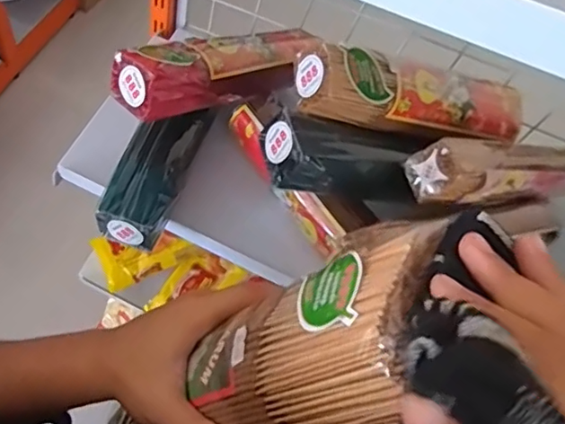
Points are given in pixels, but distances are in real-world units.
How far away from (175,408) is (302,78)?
343 millimetres

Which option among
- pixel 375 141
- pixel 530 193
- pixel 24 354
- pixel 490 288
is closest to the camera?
pixel 490 288

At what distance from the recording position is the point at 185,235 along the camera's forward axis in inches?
24.14

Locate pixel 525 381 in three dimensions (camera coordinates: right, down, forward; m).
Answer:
(0.065, 0.046, 0.169)

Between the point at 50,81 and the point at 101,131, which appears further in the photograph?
the point at 50,81

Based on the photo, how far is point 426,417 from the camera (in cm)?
19.9

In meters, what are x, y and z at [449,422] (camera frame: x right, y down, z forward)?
(0.053, 0.069, 0.199)

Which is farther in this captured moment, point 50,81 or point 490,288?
point 50,81

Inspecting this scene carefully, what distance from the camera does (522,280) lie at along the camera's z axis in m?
0.238

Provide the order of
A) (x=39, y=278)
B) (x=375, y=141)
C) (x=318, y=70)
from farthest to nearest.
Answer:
(x=39, y=278) → (x=375, y=141) → (x=318, y=70)

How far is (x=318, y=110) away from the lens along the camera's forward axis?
0.538m

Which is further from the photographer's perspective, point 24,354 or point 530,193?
point 530,193

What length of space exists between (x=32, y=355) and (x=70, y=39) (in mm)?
1702

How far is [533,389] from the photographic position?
169 mm

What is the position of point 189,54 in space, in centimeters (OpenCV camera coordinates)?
(-9.6, -16.4, 56.0)

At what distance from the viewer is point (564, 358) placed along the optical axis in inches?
8.27

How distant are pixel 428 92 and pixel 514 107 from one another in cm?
13.8

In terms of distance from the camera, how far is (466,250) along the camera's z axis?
248 mm

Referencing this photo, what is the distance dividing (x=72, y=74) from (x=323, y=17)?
124.4 centimetres

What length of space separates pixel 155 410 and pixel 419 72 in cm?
42.3

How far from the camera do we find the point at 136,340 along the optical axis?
0.353 metres

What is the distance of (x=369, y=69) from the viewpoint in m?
0.535

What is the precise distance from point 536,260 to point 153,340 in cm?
21.8
